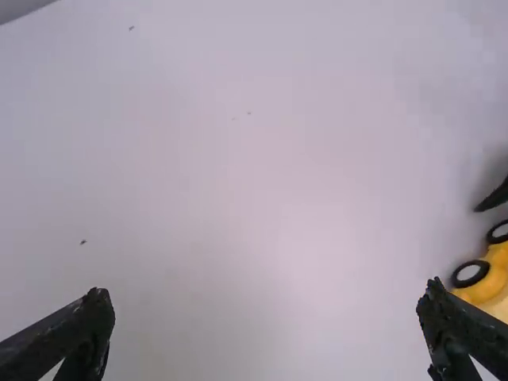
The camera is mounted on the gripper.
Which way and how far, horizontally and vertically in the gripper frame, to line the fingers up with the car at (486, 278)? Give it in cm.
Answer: right 15.2, then down 7.0
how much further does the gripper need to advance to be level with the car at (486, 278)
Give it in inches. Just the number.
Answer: 3.6
